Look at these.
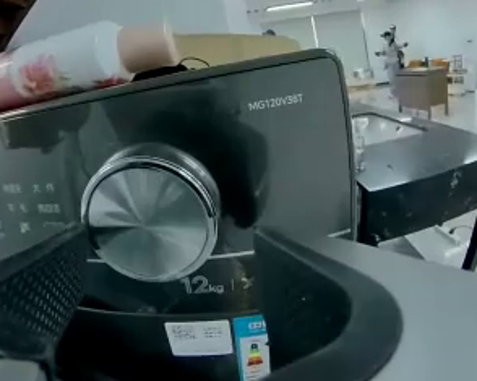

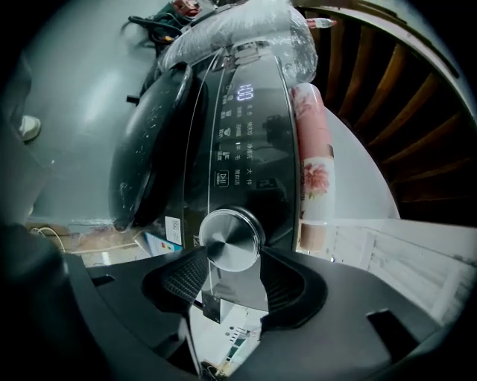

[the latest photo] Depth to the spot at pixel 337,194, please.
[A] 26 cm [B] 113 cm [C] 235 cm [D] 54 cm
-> B
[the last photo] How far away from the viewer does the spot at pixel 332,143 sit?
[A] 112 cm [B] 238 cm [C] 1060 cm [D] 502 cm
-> A
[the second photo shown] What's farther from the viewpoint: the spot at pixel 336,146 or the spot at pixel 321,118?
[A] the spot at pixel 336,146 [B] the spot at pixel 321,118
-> A
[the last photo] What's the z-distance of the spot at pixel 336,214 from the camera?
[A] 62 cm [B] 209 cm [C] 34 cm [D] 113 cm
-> D
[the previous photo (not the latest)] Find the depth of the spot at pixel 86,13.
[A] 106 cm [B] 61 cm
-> A
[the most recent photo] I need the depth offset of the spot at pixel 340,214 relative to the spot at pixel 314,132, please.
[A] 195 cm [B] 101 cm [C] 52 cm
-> B
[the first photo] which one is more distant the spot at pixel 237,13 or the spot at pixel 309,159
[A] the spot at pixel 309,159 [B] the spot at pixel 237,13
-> B
